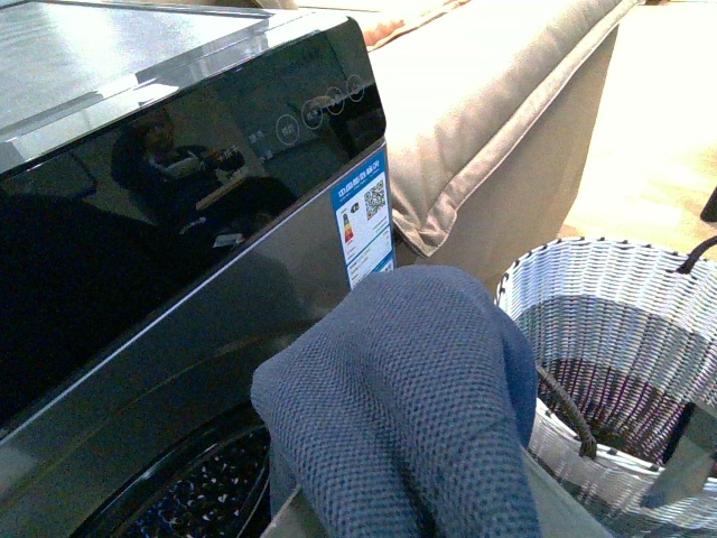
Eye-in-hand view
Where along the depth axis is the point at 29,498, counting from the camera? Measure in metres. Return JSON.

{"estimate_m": 0.220}

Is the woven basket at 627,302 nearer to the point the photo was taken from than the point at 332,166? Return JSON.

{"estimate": false}

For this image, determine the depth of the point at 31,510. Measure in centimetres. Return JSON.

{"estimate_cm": 22.5}

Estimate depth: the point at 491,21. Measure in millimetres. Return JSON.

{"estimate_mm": 754}

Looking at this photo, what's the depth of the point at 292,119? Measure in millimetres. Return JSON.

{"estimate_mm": 271}

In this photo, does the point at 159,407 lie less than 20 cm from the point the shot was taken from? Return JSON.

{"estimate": false}

